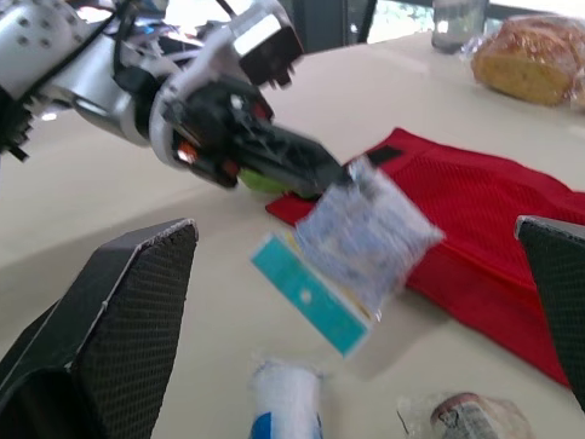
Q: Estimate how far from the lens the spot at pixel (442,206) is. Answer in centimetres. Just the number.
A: 36.5
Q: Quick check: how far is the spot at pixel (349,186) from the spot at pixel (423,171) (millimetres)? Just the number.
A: 172
